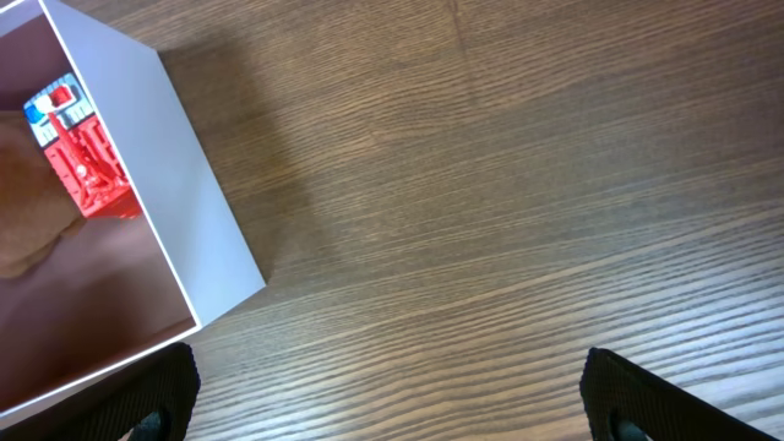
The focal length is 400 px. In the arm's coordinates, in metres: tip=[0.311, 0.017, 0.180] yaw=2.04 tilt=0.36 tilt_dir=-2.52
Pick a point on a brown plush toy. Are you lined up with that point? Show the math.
Brown plush toy: at (39, 212)
Spot straight below the gripper: (404, 247)
Error right in the image ≈ -0.231 m
Error up in the image ≈ 0.026 m
Image right, in the arm's axes = (cos(yaw), sin(yaw)) = (cos(2.04), sin(2.04)) = (-0.452, 0.892)
Image up, in the arm's axes = (-sin(yaw), cos(yaw)) = (-0.892, -0.452)
Move = error right × image right + error up × image up = -0.231 × (-0.452, 0.892) + 0.026 × (-0.892, -0.452) = (0.081, -0.218) m
New position = tip + move = (0.311, 0.017) + (0.081, -0.218) = (0.392, -0.201) m
Distance to move = √(0.081² + (-0.218)²) = 0.233 m
Lined up (within 0.02 m)? 0.233 ≥ 0.02, so no
